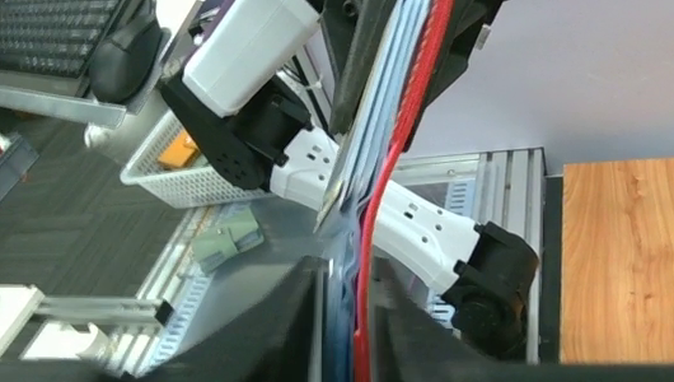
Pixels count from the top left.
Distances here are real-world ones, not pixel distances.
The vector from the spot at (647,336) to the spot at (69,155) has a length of 340.8 cm.
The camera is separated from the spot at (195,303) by 79.0 cm.
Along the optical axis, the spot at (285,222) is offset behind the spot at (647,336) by 32.7 cm.
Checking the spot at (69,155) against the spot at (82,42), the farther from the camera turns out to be the spot at (69,155).
